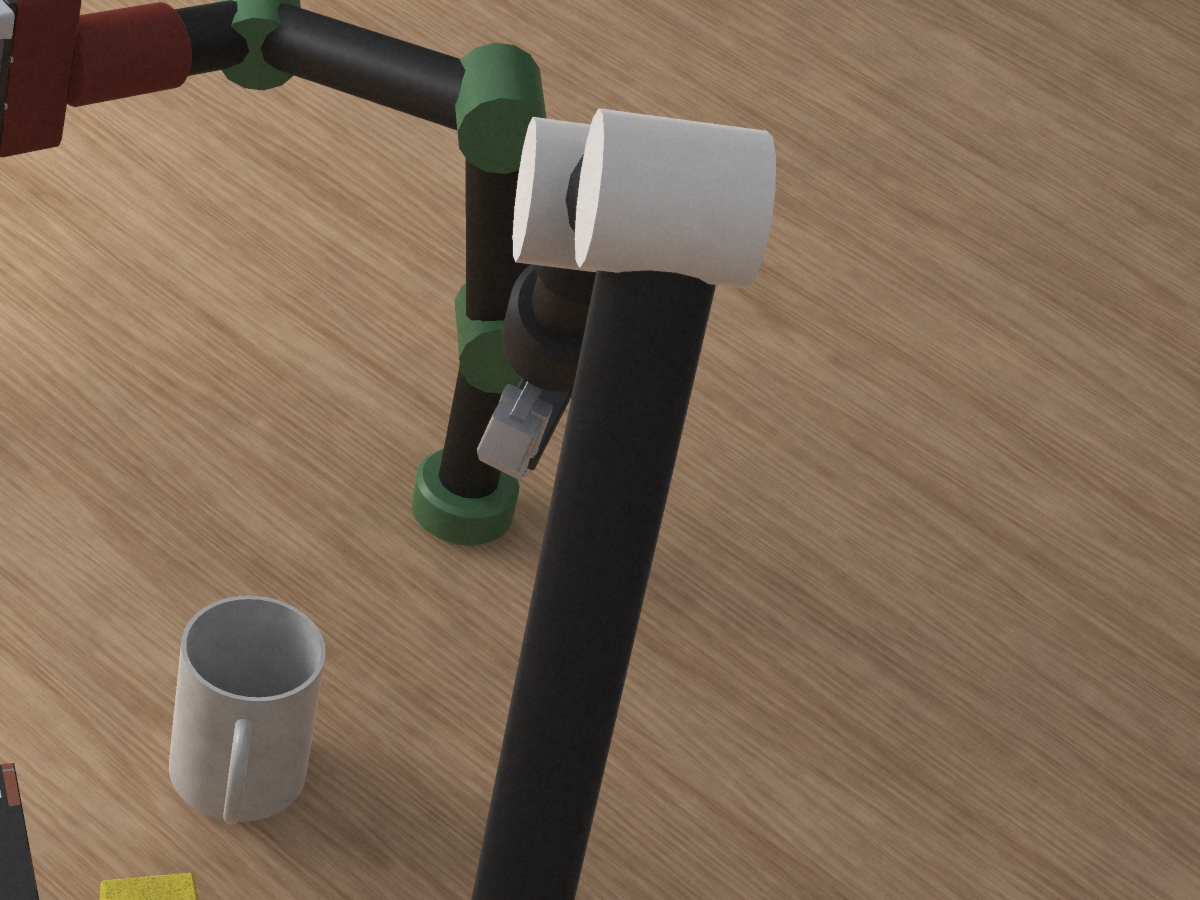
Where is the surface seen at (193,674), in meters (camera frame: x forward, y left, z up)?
(1.443, 0.242, -0.134)

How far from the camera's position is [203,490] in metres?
1.723

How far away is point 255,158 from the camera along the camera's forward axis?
203.0cm

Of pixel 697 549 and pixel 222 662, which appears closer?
pixel 222 662

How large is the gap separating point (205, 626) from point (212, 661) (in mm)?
38

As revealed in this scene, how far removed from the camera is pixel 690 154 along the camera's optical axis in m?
1.025

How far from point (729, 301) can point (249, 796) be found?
2.267ft

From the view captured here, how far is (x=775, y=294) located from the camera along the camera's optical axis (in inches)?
79.64

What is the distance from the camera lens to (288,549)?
1.695m

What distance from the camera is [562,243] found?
1131 mm

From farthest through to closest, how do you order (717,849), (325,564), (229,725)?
(325,564), (717,849), (229,725)

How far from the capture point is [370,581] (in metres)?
1.687

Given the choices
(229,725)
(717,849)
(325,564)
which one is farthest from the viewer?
(325,564)

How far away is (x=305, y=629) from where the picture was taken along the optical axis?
4.911 feet

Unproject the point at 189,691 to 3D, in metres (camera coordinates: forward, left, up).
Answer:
(1.455, 0.247, -0.145)

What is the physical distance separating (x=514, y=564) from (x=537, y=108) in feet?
1.237

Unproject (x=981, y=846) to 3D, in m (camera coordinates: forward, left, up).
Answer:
(1.609, -0.254, -0.264)

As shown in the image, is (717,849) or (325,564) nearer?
(717,849)

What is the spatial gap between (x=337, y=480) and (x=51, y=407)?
0.215m

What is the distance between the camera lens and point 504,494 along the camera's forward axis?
1.726m

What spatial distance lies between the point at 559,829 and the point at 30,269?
33.23 inches

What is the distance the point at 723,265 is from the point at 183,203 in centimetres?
101.4
